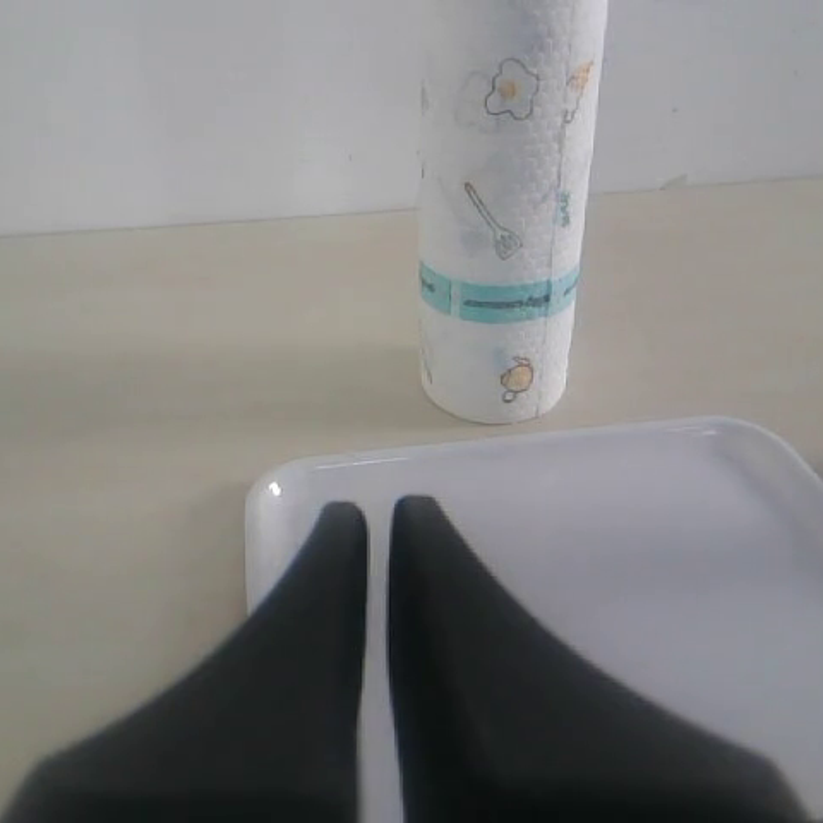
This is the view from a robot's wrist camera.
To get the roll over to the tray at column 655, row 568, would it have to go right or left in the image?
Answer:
right
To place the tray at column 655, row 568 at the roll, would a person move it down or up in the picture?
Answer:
up
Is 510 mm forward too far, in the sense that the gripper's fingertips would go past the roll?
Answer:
yes
